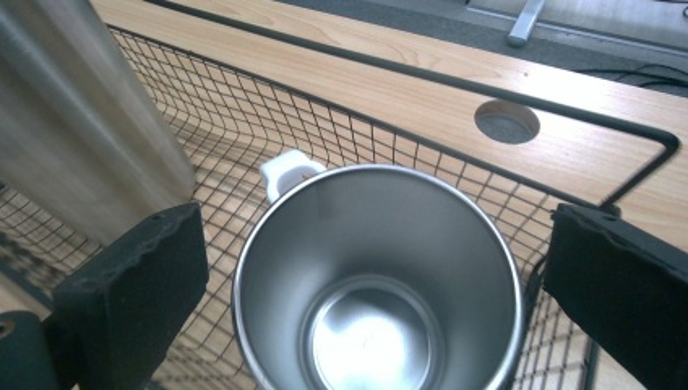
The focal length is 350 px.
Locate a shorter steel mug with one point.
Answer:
(374, 325)

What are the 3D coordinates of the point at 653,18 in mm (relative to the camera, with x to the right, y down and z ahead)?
(1260, -715, 1429)

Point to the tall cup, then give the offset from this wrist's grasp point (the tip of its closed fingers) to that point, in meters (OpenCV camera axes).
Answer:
(72, 122), offset (-0.135, -0.040, 0.051)

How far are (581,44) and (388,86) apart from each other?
4.865 feet

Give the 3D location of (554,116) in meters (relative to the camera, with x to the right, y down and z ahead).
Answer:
(0.171, -0.064, 0.285)

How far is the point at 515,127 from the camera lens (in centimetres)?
30.0

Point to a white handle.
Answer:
[288,171]

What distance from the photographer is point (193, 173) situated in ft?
0.849

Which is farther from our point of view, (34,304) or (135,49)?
(135,49)

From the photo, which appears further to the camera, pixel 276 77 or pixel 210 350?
pixel 276 77

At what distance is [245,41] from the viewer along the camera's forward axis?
36.8 centimetres

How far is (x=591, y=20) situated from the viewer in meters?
1.449

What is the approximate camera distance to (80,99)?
0.528ft

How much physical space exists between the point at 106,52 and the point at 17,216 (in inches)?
6.85

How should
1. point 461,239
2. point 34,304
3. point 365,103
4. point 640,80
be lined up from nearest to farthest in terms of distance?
point 461,239
point 34,304
point 365,103
point 640,80

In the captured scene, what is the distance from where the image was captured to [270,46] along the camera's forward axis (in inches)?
14.21

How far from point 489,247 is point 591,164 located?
19.6cm

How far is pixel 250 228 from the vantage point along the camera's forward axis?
23.8 centimetres

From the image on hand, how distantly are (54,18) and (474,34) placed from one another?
152.1cm

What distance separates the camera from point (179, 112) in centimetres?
30.9
